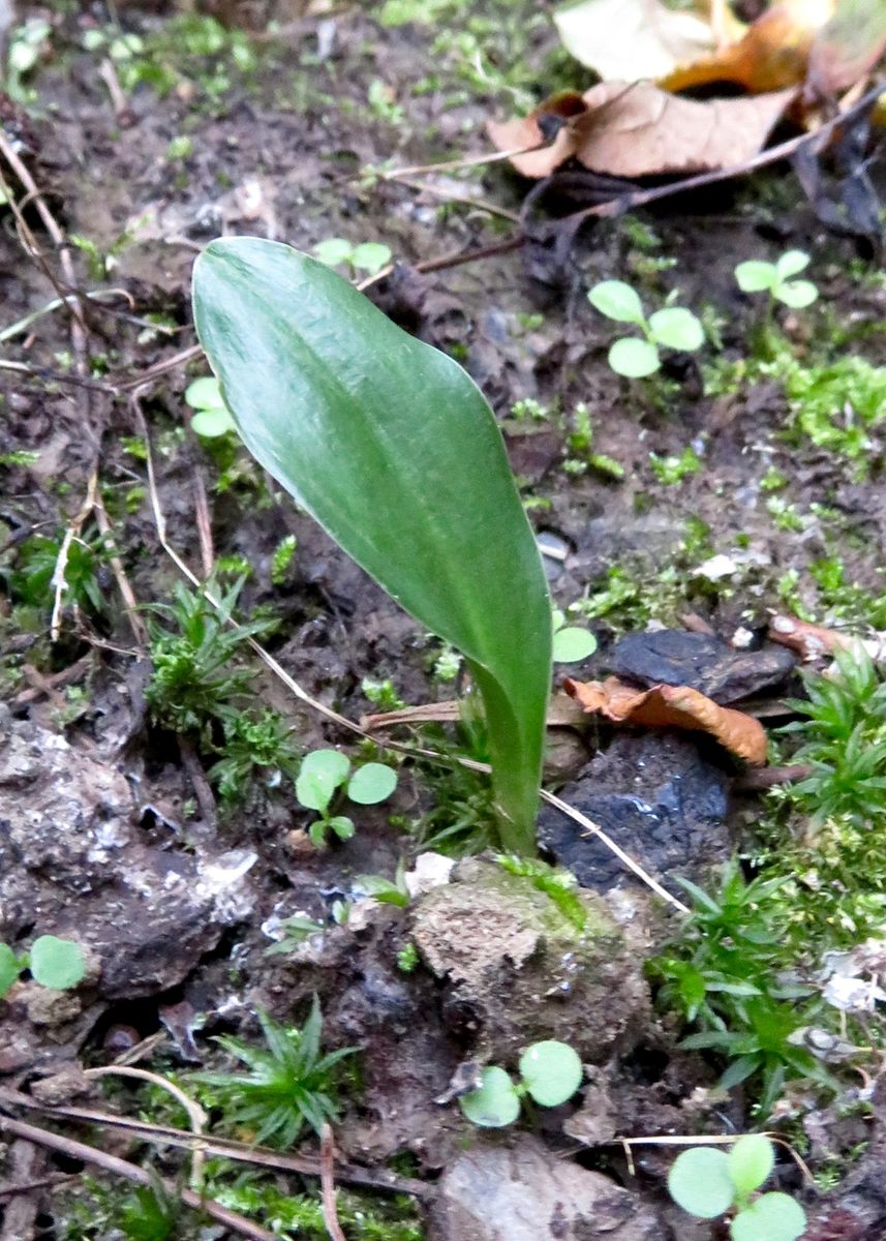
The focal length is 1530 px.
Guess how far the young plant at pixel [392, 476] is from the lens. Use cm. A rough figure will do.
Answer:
20 centimetres.
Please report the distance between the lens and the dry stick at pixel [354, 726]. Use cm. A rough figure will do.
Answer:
24 centimetres.
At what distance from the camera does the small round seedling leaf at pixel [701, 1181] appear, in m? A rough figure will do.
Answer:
0.19 metres.
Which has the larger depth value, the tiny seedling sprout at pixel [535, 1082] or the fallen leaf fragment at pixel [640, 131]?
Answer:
The fallen leaf fragment.
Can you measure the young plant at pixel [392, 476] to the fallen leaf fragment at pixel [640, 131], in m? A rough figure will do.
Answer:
0.13 metres.
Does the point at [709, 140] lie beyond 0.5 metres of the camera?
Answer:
No.
